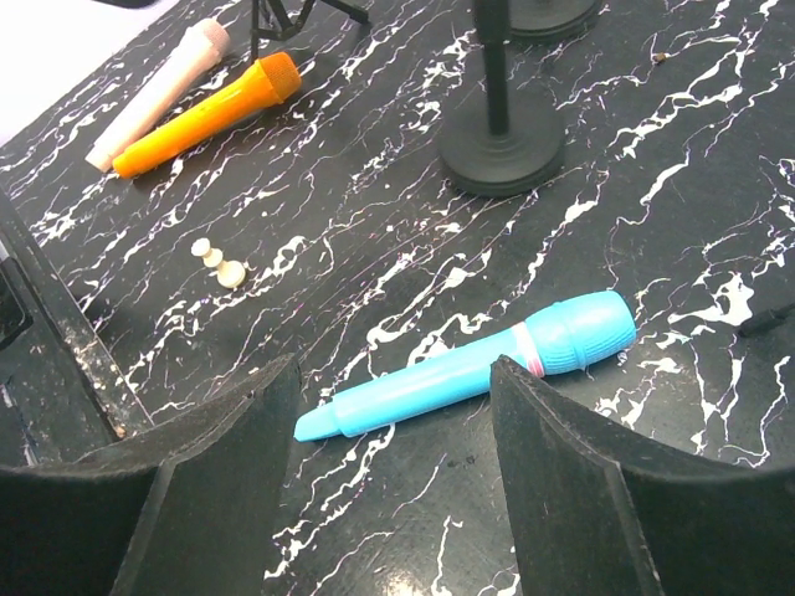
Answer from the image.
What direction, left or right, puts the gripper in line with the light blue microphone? right
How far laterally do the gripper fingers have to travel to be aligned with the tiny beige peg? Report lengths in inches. left 6.1
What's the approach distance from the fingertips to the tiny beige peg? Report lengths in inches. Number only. 8.5
